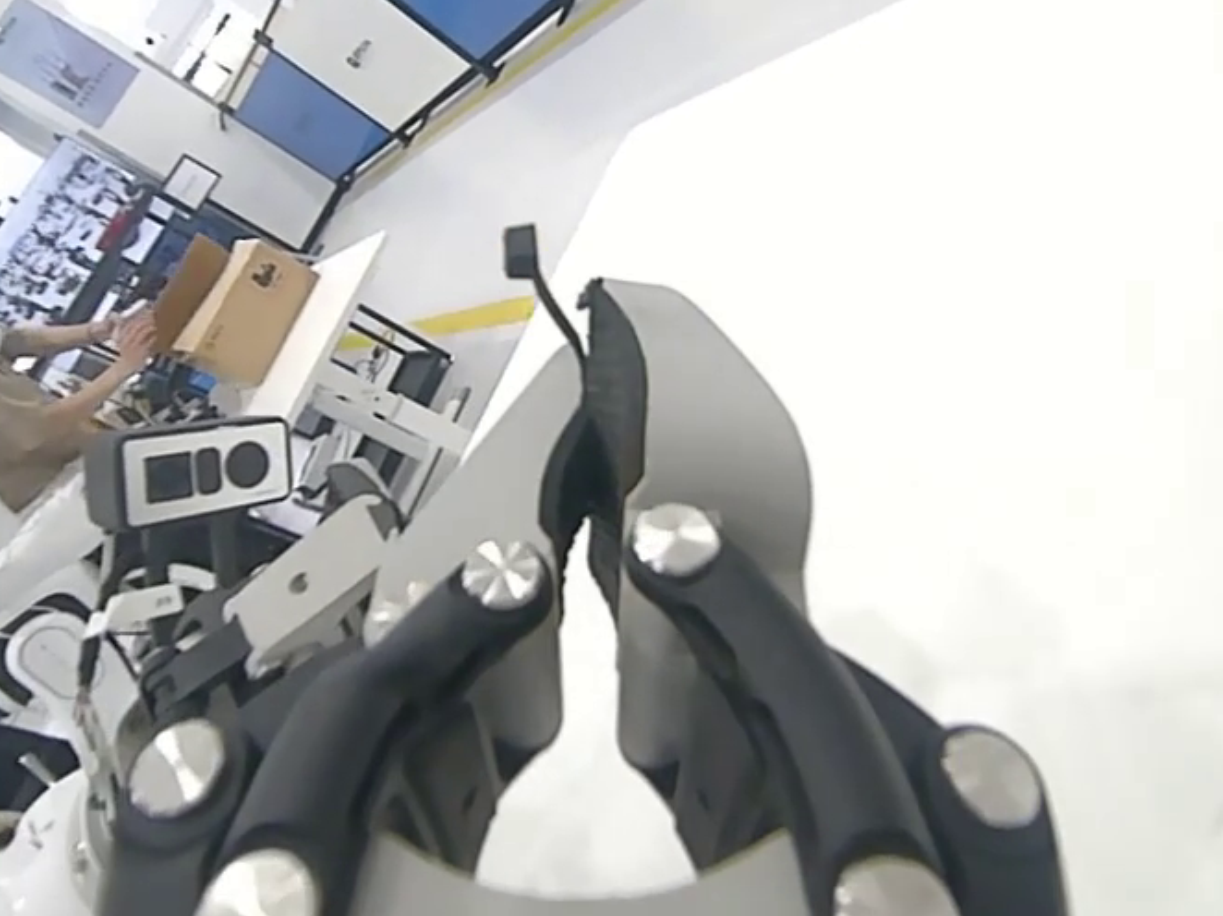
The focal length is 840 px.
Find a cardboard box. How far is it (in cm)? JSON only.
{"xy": [261, 294], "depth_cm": 166.6}
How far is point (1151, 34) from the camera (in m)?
0.360
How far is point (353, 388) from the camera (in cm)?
149.8
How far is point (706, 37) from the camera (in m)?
2.253
